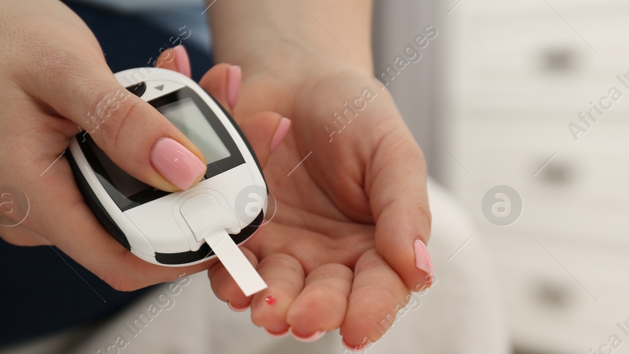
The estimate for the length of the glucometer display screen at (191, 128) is 4.6cm.
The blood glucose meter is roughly 5.6cm across.
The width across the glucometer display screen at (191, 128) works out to 3.2cm.
